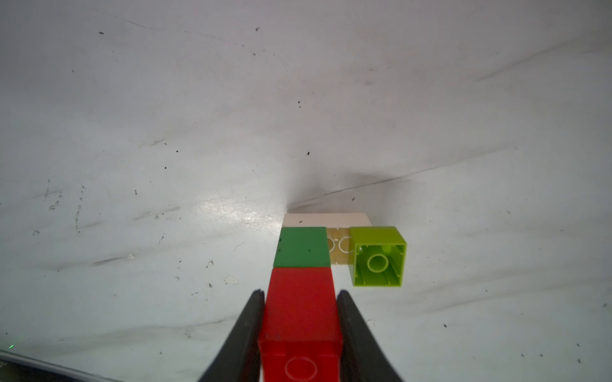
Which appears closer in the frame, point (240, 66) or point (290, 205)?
point (240, 66)

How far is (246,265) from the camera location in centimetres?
19.2

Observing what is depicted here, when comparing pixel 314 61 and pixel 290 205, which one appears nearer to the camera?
pixel 314 61

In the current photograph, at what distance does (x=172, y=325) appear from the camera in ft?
0.715

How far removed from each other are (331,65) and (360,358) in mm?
144

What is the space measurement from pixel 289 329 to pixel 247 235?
116 millimetres

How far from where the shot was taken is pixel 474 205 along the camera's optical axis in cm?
16.5

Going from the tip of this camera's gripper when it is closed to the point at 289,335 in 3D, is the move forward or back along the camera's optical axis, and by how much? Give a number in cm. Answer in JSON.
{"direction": "back", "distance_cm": 2.3}

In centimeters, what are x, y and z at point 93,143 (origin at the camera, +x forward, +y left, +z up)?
(16.5, 15.9, 2.9)

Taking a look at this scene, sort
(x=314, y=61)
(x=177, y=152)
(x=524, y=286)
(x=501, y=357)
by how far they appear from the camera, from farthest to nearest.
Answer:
1. (x=501, y=357)
2. (x=524, y=286)
3. (x=177, y=152)
4. (x=314, y=61)

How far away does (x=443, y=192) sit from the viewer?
0.163m

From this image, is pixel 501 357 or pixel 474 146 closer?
pixel 474 146

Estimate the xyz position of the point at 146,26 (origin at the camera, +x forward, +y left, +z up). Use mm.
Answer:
(140, 100, 96)

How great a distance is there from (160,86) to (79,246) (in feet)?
0.530

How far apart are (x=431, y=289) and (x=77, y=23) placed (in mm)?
328

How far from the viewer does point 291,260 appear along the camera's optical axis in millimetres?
109

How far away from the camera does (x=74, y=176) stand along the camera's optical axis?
0.174 metres

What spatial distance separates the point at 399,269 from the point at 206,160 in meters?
0.153

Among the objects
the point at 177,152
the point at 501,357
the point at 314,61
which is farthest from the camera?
the point at 501,357

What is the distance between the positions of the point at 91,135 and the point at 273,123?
14.1 centimetres

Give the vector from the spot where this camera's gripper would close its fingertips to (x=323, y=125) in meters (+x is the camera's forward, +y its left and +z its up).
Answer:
(0.058, -0.017, 0.089)

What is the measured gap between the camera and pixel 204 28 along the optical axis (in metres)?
0.139

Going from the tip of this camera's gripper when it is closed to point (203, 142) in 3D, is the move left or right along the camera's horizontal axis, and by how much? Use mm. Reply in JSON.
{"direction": "left", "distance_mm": 72}

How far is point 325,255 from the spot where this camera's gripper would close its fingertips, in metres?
0.026

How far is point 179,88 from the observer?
15.0 cm

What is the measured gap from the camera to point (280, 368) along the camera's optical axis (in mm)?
72

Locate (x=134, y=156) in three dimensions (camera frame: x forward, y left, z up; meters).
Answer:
(0.166, 0.128, 0.020)
